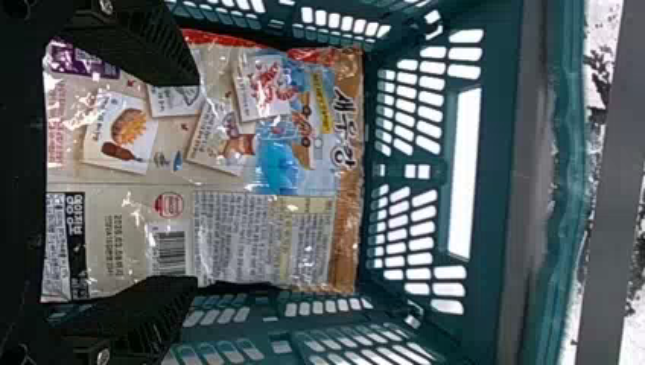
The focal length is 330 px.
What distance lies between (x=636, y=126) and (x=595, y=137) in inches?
11.54

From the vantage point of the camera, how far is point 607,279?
5.166 feet

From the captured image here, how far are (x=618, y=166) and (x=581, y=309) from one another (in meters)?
0.699

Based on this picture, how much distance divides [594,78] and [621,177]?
1.652 feet

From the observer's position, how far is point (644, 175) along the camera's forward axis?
5.268 ft

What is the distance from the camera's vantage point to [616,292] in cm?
160.4

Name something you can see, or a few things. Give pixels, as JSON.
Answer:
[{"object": "green crate", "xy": [493, 175]}, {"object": "bag", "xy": [235, 234]}]

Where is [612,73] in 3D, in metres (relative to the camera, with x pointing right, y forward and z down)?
(1.332, 1.504, -0.494)

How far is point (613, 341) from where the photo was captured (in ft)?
5.288

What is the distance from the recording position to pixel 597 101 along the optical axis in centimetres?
148.2

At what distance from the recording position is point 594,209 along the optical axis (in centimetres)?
151.8

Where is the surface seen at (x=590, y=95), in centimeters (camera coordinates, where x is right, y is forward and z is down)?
(120.6, 146.9, -38.7)

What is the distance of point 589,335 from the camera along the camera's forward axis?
1550mm

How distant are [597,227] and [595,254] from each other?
0.425ft

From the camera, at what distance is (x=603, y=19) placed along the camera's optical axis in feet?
4.792
